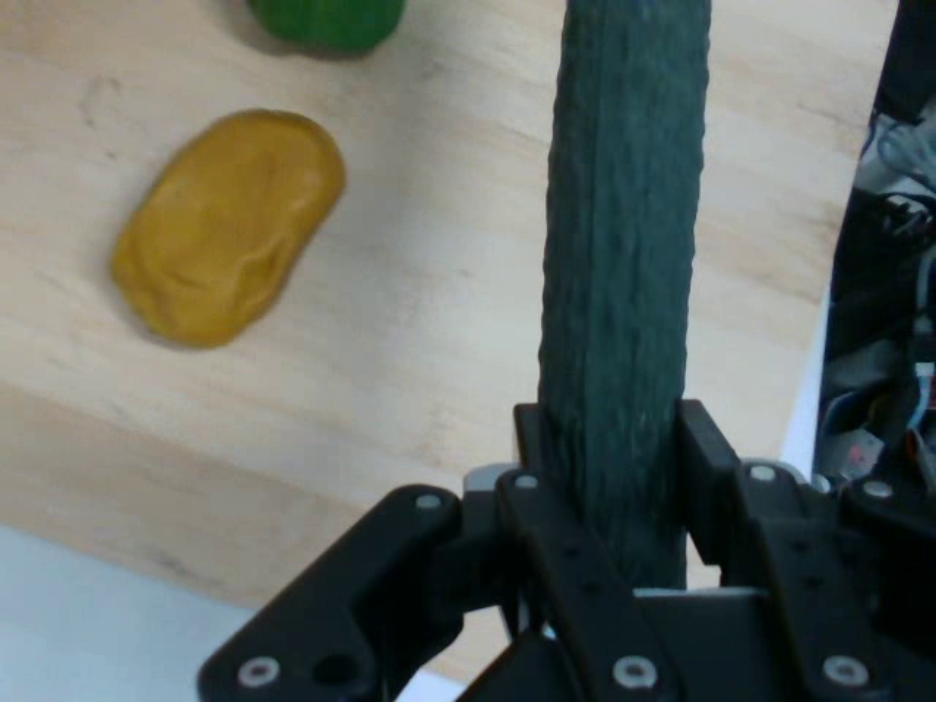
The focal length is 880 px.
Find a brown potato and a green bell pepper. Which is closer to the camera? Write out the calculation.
Brown potato: at (227, 223), depth ≈ 29.7 cm
Green bell pepper: at (329, 22), depth ≈ 33.8 cm
Comparison: 29.7 < 33.8
Closer to the camera: brown potato
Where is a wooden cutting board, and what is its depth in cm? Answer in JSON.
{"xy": [411, 337], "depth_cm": 34.3}
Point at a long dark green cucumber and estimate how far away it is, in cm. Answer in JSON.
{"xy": [628, 249], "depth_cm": 17.6}
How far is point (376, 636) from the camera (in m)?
0.12
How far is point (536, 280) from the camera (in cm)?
35.7
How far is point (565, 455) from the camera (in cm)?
17.7
